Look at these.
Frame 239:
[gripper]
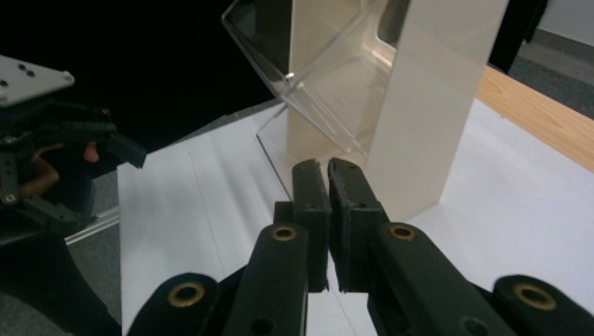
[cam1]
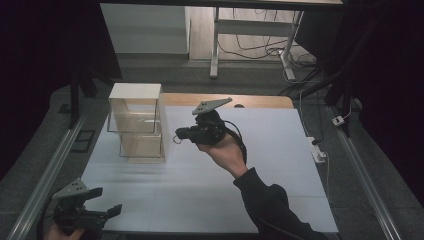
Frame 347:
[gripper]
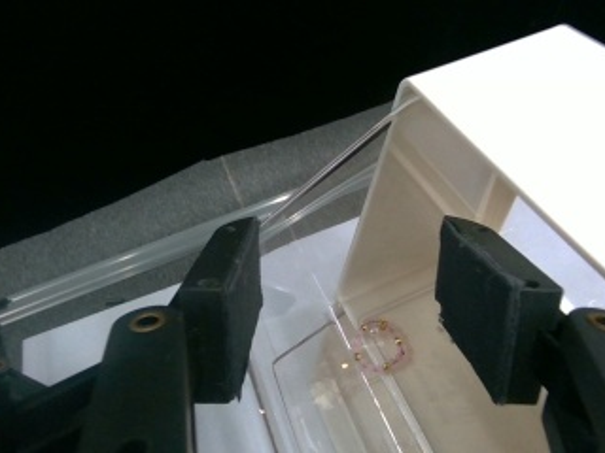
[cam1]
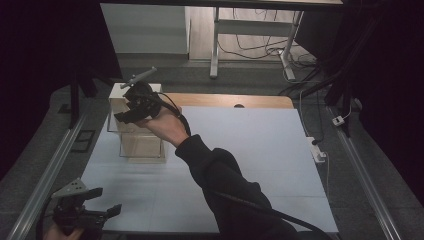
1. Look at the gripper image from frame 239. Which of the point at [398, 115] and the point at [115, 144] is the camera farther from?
the point at [115, 144]
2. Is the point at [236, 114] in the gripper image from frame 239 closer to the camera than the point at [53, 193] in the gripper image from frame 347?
no
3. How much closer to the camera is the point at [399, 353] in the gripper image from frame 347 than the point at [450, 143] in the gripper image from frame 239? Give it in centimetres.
6.0 centimetres
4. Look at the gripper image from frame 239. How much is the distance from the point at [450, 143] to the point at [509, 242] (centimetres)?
12.0 centimetres
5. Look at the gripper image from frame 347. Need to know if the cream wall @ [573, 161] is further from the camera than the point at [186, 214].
no
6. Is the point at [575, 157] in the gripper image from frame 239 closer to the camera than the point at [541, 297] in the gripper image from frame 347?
no
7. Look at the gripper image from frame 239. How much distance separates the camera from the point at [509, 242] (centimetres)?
28.6 centimetres
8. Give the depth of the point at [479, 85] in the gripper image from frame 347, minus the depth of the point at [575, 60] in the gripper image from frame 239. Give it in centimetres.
-121.9 centimetres
